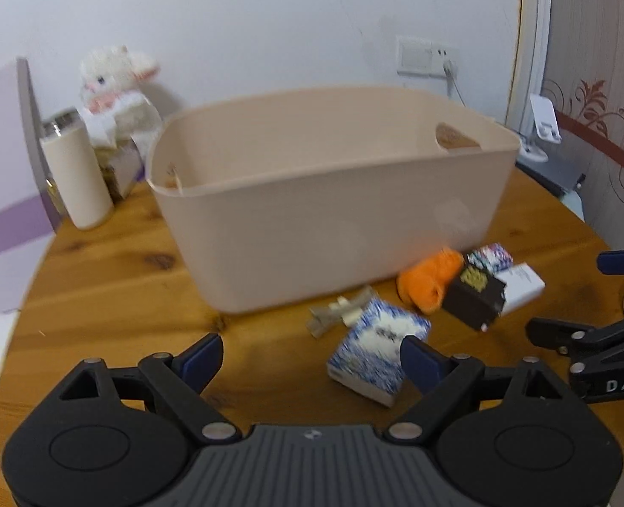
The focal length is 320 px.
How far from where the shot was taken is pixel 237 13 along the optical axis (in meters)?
0.457

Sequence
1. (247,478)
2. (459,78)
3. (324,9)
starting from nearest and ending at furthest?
(247,478) < (324,9) < (459,78)

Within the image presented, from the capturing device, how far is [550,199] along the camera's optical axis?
1.229ft

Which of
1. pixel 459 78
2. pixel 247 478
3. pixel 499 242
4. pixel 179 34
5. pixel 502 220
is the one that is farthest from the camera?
pixel 459 78

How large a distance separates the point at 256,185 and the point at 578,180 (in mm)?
758

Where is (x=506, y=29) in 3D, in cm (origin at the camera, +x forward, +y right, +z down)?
(56.9, 52.0, -60.8)

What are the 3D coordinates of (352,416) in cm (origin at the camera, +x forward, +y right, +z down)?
(17.8, 2.5, 10.1)

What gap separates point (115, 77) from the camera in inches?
15.12

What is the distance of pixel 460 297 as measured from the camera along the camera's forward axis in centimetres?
21.8

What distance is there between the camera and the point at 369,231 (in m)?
0.206

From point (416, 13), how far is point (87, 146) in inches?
26.82

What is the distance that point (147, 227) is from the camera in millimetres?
338

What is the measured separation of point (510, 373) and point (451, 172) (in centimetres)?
14.7

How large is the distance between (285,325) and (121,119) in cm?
41.9

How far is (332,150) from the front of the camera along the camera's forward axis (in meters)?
0.375

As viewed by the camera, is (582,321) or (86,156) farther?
(86,156)

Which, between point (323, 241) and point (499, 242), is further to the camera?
point (499, 242)

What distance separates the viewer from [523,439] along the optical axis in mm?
47

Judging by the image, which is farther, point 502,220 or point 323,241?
point 502,220

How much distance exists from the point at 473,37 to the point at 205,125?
712 millimetres

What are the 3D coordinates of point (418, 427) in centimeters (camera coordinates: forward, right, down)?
(6.0, 2.4, 3.8)

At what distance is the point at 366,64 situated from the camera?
59.0 cm

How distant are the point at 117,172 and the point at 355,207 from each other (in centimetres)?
36.7
